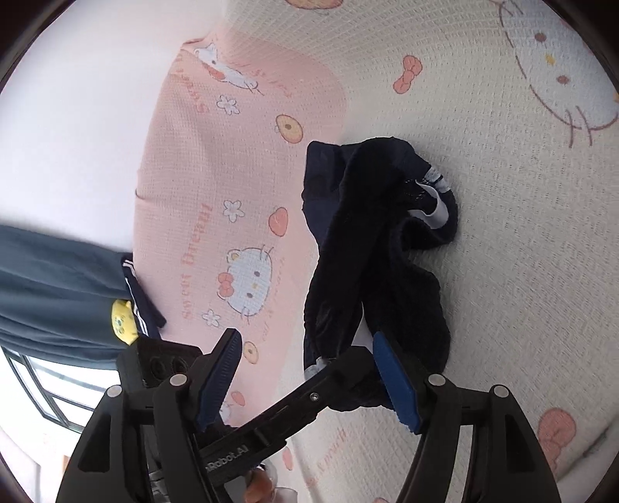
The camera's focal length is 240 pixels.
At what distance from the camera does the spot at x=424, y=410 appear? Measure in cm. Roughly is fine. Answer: 6 cm
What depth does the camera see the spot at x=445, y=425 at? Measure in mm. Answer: 48 mm
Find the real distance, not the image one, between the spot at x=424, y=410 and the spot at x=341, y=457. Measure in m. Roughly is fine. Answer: 0.29 m
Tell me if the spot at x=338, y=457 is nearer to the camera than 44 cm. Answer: Yes
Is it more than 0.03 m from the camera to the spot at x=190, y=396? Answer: Yes
